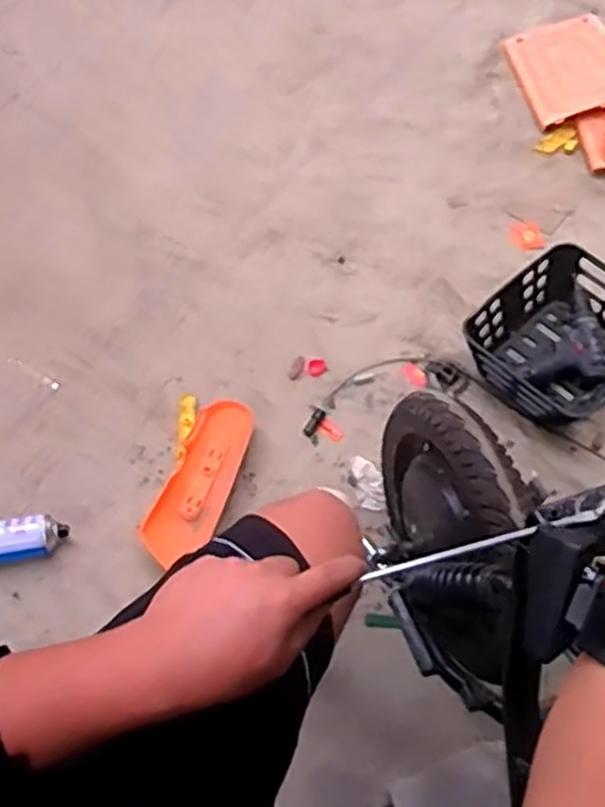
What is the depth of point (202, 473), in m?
1.232
